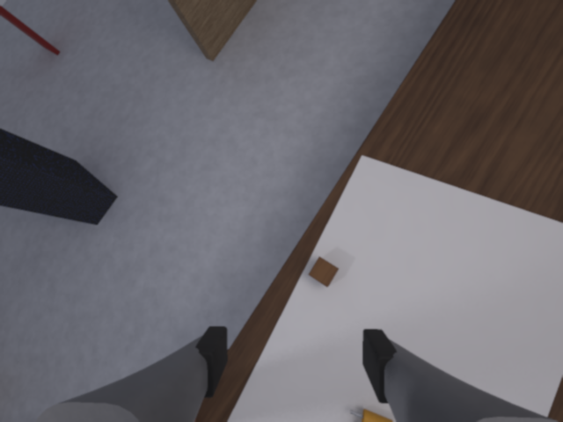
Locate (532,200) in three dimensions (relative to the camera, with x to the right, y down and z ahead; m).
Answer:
(0.368, -0.015, 0.354)

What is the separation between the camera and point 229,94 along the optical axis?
4.596ft

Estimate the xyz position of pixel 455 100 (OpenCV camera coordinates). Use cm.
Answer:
(30.3, -19.2, 42.1)

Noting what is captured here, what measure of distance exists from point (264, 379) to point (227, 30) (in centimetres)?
177.5

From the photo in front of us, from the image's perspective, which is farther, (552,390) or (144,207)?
(144,207)

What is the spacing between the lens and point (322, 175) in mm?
1121

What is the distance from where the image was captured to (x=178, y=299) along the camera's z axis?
115.8 cm

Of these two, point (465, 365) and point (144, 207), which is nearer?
point (465, 365)

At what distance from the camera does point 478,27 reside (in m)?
0.443

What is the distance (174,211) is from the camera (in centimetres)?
129.4

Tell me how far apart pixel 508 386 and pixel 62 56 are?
307.8 centimetres

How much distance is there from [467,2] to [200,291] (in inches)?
49.94

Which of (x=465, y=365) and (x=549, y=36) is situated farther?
(x=549, y=36)

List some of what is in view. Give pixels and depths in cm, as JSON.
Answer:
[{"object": "cube", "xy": [323, 272], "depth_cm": 37.2}]

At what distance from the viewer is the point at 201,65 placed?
152.4 centimetres

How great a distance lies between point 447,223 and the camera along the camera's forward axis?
37.4cm

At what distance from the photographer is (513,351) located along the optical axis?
31.6 centimetres

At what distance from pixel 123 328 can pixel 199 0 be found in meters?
1.719
